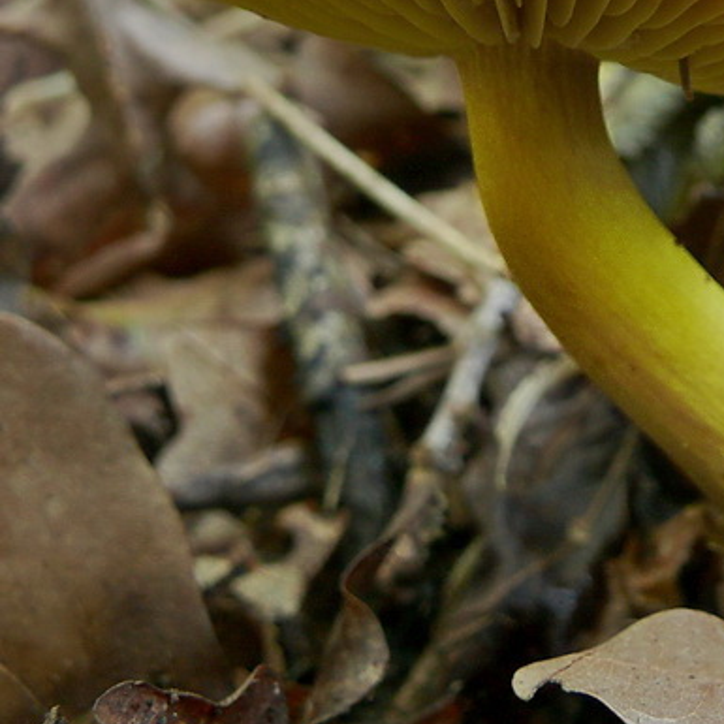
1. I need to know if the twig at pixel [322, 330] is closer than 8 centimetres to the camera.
No.
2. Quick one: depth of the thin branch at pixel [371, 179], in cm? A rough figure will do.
Roughly 13 centimetres.
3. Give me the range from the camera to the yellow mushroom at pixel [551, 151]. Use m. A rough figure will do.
Roughly 0.10 metres.
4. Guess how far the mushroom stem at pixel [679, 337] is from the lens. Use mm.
Roughly 98 millimetres.
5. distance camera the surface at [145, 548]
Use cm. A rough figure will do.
Roughly 10 centimetres.
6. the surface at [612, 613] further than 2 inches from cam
Yes.
